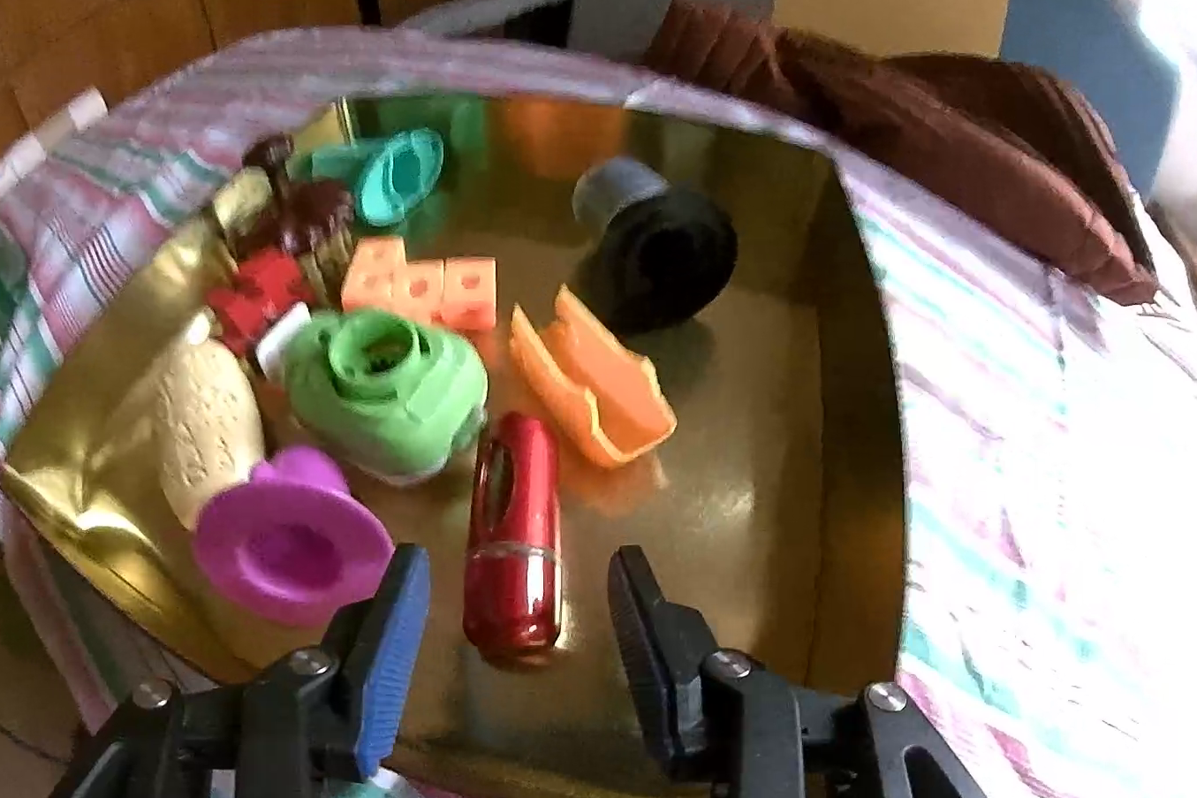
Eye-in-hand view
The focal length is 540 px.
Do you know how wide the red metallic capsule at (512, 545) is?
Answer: 2.4 centimeters
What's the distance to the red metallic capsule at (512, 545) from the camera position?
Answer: 13.7 centimeters
